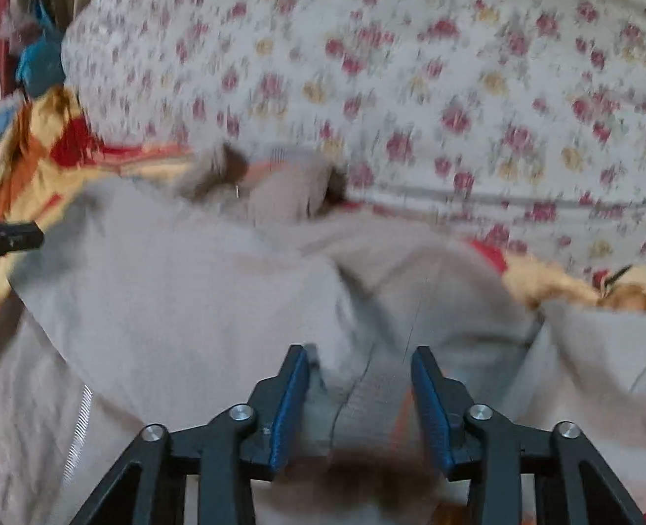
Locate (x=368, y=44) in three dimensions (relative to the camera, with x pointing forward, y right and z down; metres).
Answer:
(0.252, 0.040, -0.224)

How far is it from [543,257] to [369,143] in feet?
0.683

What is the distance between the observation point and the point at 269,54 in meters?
0.289

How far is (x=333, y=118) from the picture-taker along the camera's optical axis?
11.09 inches

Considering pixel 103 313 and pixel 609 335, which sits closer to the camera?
pixel 609 335

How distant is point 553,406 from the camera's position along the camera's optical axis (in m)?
0.131

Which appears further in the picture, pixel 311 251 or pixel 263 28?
pixel 263 28

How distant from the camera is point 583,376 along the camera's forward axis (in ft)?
0.426

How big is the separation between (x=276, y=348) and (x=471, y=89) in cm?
27.3

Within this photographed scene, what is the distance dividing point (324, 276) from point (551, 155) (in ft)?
0.774

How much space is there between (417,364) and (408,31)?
307mm

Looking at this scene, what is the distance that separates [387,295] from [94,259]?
0.258 m

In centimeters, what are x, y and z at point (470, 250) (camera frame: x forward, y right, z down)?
(21.2, 11.1, -1.0)

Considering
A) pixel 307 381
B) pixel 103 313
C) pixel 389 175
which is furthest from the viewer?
pixel 389 175

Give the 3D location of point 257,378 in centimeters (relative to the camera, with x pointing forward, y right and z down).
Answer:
(14.8, -3.5, 5.9)

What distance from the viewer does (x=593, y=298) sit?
0.215m

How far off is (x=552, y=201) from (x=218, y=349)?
0.298 meters

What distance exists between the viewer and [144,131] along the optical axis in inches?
15.48

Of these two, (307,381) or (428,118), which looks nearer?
(307,381)

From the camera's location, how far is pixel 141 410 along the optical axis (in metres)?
0.147

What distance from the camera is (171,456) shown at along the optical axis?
6.2cm

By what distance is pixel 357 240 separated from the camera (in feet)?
0.724

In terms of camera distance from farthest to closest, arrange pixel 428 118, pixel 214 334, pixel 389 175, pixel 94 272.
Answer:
pixel 389 175, pixel 428 118, pixel 94 272, pixel 214 334
